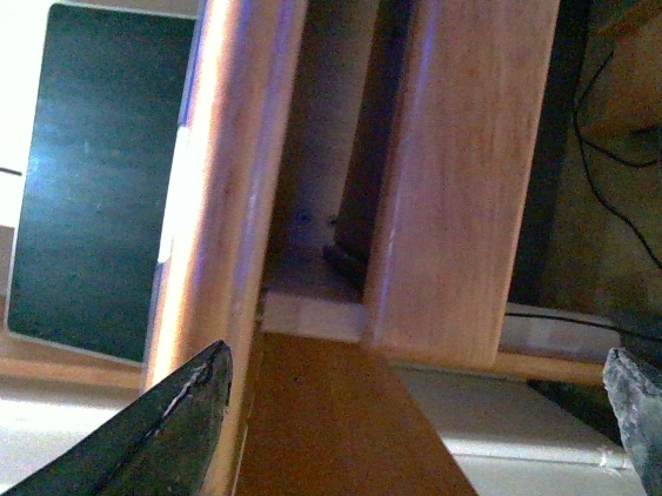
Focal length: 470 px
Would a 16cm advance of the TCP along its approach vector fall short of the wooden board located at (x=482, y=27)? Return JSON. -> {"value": false}
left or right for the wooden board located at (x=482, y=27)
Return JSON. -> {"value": "right"}
